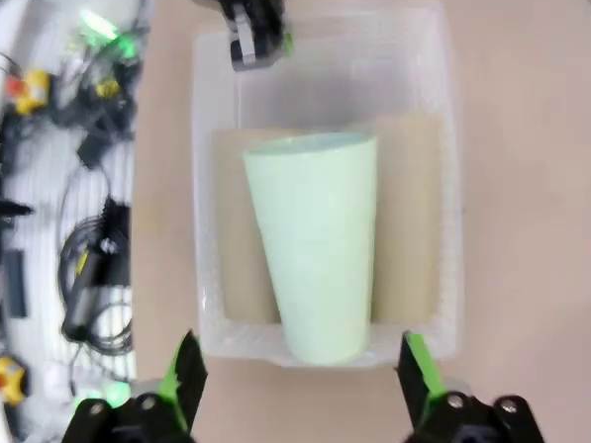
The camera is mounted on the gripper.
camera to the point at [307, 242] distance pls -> About 20.3cm.
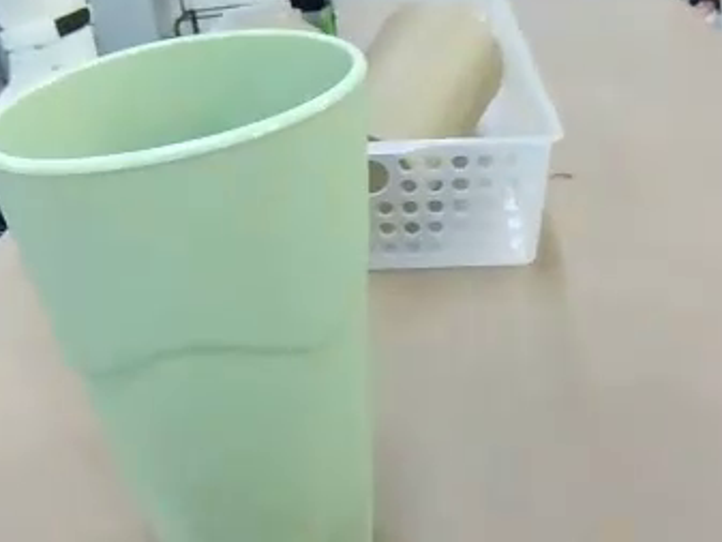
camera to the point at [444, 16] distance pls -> About 46.1cm.
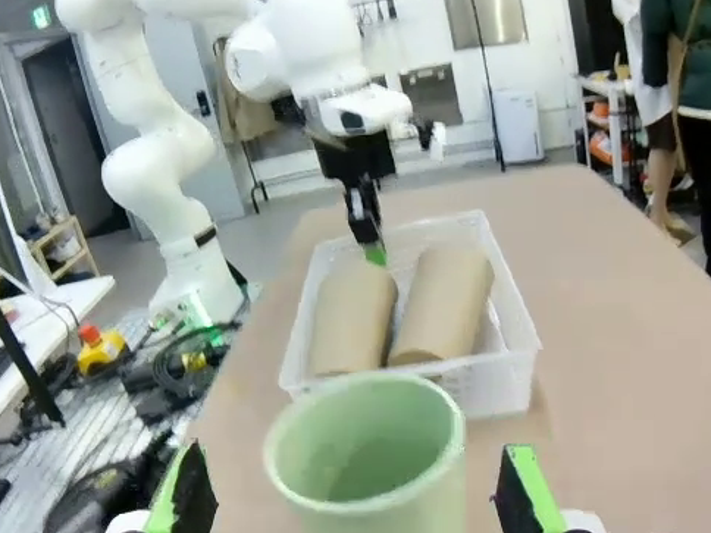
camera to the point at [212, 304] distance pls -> About 97.1cm.
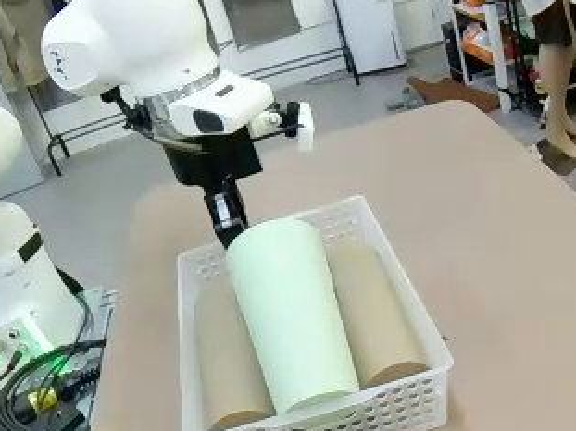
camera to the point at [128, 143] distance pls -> About 406.8cm.
